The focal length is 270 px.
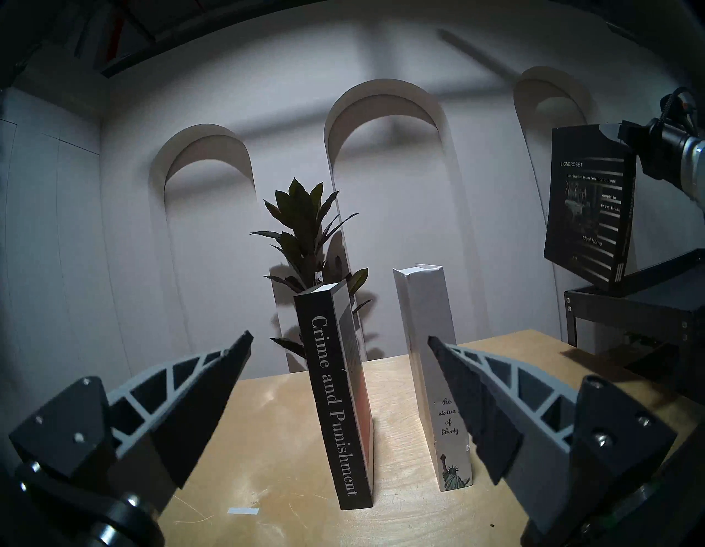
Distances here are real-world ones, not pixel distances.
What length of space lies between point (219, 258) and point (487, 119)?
204.3 centimetres

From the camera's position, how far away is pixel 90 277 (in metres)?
1.529

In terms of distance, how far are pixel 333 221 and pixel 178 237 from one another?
3.881 ft

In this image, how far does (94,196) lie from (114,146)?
1.350 feet

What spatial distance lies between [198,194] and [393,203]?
141.3 cm

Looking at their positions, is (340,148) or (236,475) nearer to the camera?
(236,475)

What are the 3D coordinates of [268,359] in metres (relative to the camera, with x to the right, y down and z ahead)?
(-0.549, 0.624, 1.864)

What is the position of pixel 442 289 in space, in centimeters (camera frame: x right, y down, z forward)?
(10.0, 1.9, 27.4)

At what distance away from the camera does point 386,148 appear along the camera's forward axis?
71.13 inches

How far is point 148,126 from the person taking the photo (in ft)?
5.527

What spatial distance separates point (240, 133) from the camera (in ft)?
5.460

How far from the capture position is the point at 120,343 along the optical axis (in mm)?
1699

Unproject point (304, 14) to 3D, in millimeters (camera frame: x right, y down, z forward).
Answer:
(-289, -1846, 1625)

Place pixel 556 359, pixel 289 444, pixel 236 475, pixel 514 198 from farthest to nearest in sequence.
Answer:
pixel 514 198 > pixel 556 359 > pixel 289 444 > pixel 236 475

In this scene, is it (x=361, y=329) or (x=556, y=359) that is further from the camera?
(x=361, y=329)

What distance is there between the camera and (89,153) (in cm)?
157.1

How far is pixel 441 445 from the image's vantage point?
281 millimetres

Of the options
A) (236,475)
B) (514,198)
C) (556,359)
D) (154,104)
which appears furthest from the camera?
(154,104)

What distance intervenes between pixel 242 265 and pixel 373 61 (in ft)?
5.397

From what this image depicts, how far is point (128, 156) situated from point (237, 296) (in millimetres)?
1309

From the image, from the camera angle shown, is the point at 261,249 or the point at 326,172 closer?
the point at 326,172

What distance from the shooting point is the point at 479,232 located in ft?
5.247

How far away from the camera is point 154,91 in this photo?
167.9cm
